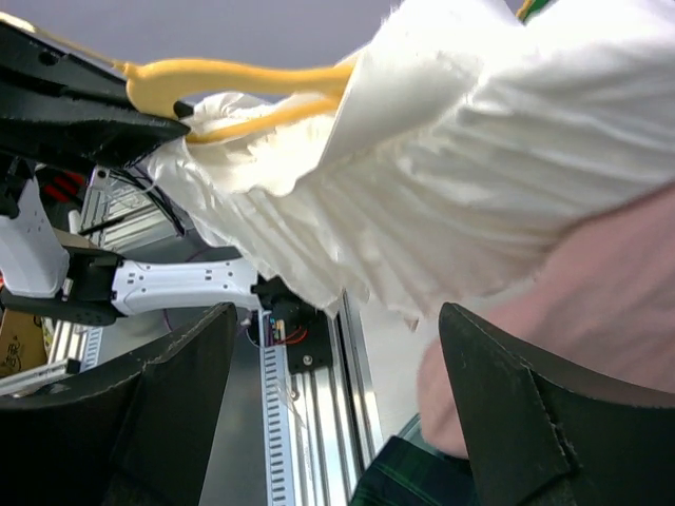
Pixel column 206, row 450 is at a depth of 12cm.
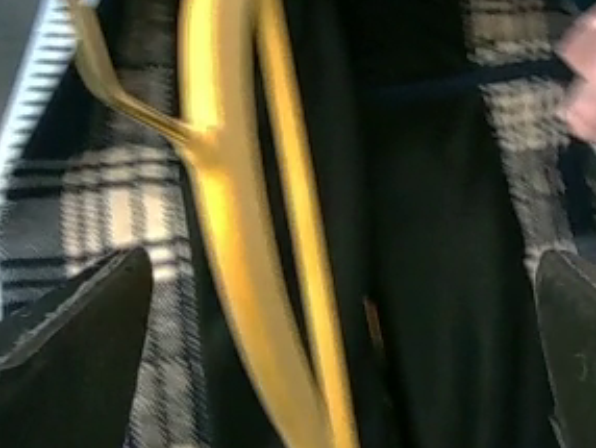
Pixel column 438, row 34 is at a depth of 30cm.
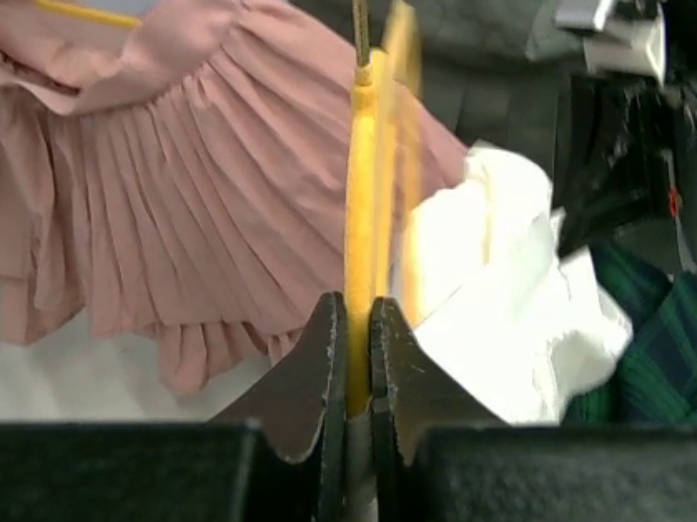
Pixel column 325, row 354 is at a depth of 11cm.
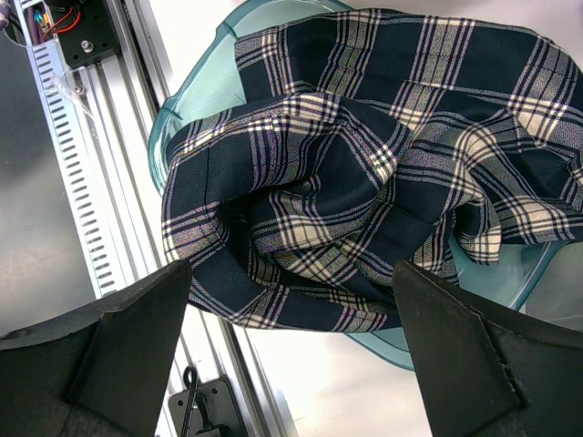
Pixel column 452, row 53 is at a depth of 28cm.
